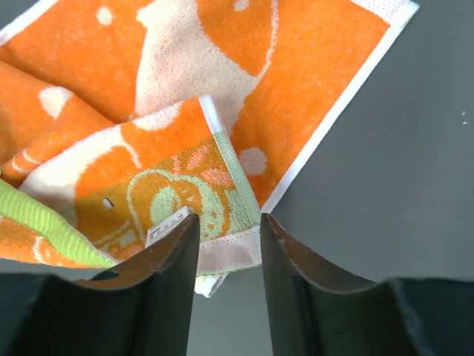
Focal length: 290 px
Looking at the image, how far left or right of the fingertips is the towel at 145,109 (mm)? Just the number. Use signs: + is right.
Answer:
-52
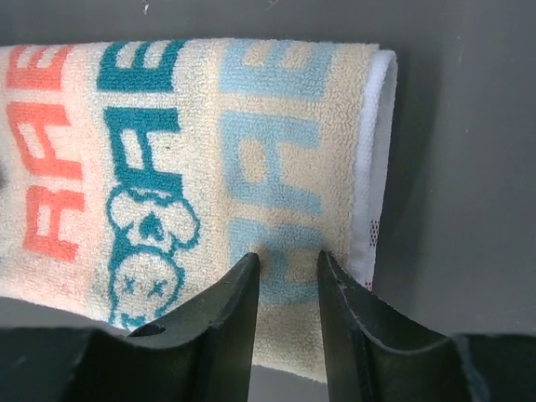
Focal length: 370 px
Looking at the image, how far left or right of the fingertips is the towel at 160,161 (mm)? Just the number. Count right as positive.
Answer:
-55
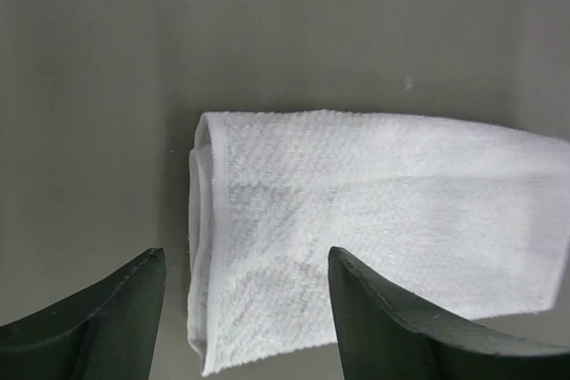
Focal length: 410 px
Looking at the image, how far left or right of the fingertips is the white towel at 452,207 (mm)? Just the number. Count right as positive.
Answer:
119
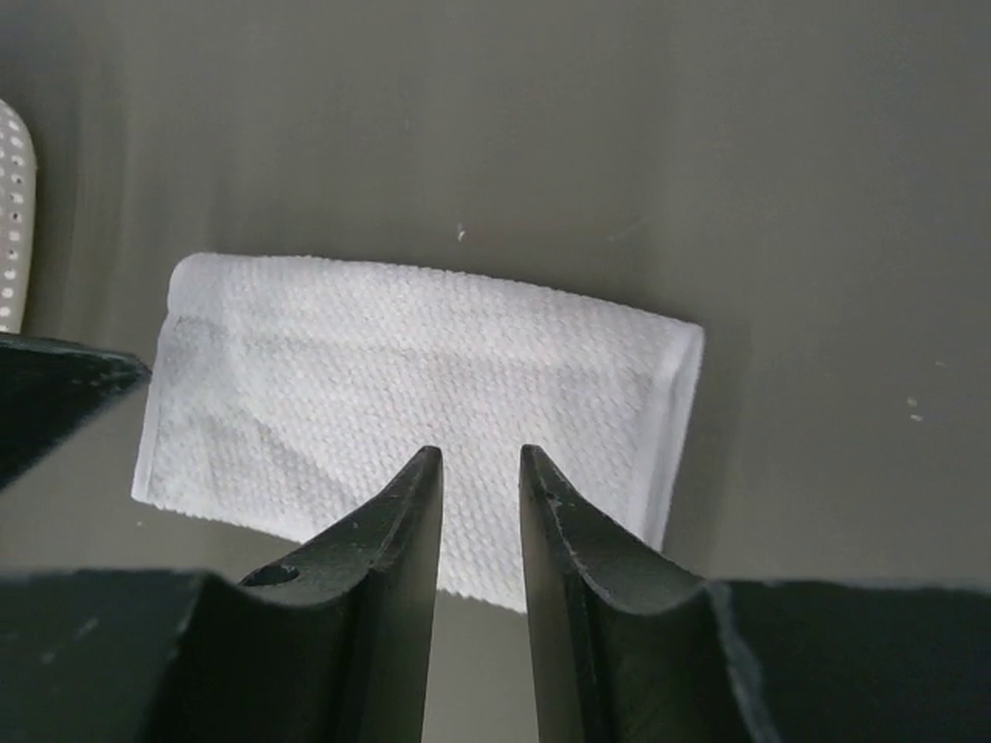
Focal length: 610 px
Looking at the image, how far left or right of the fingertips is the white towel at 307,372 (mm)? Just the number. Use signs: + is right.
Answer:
-80
